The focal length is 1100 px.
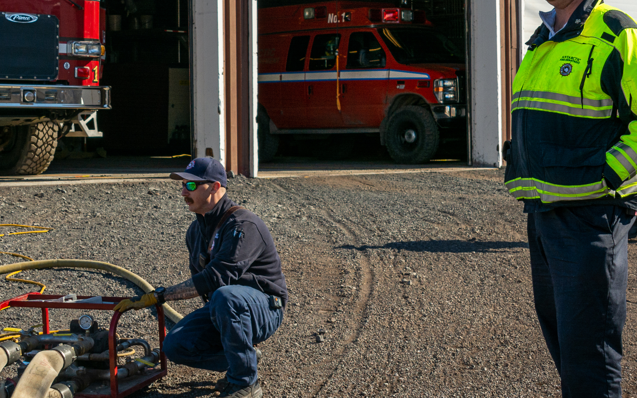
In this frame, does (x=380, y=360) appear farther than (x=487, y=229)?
No

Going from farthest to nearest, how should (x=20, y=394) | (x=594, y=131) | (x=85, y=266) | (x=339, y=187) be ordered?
1. (x=339, y=187)
2. (x=85, y=266)
3. (x=20, y=394)
4. (x=594, y=131)

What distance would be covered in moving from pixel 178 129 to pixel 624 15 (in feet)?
52.3

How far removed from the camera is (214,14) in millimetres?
13246

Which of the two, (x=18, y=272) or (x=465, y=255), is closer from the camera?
(x=18, y=272)

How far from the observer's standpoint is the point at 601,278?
4.02m

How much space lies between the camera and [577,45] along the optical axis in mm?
4026

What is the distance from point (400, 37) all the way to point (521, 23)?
218 centimetres

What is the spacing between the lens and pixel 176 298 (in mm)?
5256

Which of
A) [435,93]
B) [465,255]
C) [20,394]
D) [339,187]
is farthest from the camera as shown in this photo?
[435,93]

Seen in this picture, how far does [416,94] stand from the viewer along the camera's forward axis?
1744 centimetres

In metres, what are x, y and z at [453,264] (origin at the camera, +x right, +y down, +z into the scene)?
(1.11, 0.53, 9.16)

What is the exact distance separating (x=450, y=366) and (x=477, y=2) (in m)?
11.3

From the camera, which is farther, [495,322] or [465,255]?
[465,255]

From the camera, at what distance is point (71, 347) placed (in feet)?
17.3

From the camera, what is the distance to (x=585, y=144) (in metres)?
4.03

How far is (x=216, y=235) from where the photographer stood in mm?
5439

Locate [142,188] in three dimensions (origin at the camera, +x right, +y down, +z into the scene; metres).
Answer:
(-2.01, -0.12, 12.48)

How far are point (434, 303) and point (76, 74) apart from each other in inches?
268

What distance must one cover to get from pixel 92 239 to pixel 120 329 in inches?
120

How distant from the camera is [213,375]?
5.95 meters

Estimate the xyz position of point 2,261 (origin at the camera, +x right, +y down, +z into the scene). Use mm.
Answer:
(-2520, 500, 8686)

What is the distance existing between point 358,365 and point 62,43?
26.0ft
